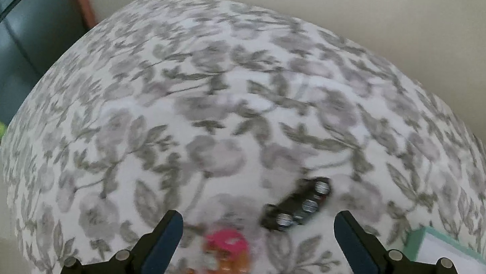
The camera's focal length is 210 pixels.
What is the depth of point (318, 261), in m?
0.175
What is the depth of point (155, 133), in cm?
22.9
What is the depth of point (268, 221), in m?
0.171
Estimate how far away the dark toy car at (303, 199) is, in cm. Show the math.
True size ≈ 7.1 cm
Edges: (266, 228), (330, 180)
Size in pixels = √((330 − 266)² + (228 − 180)²) = 80 px
Depth = focal length × true size ÷ size in pixels = 210 × 7.1 ÷ 80 = 18.6 cm
